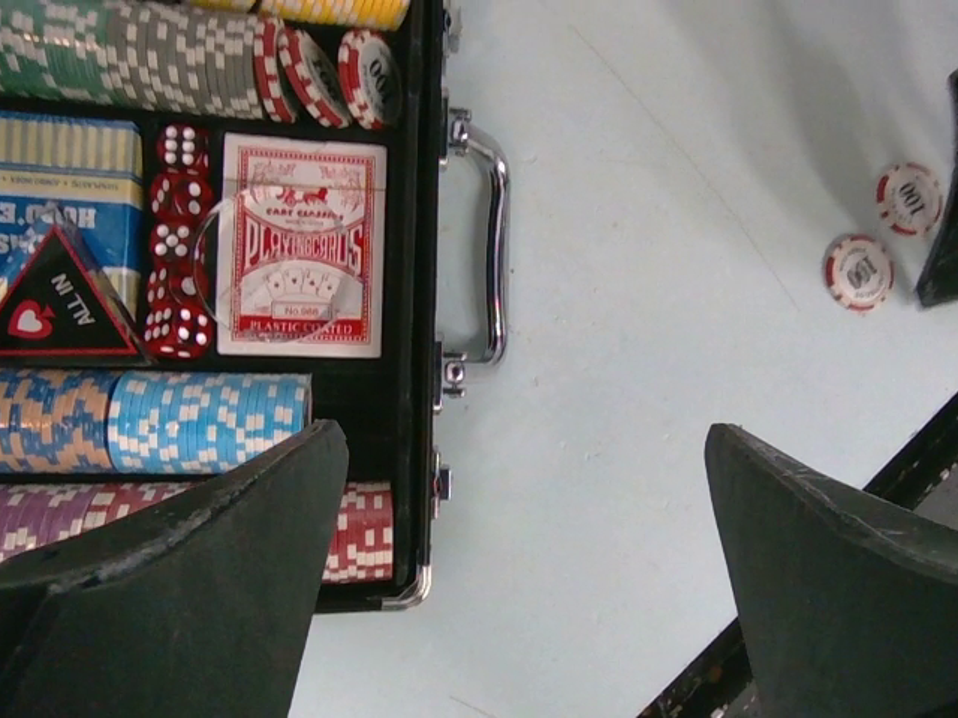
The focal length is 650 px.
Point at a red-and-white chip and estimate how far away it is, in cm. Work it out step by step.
Location: (858, 261)
Opposite edges: (859, 235), (859, 311)
Apparent span = 311 - 235 = 76 px
Actual span ≈ 4.1 cm
Distance = focal length * actual span / apparent span = 650 * 4.1 / 76 = 35.1 cm
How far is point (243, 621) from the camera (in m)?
0.097
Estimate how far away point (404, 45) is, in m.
0.272
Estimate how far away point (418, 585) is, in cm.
26.1
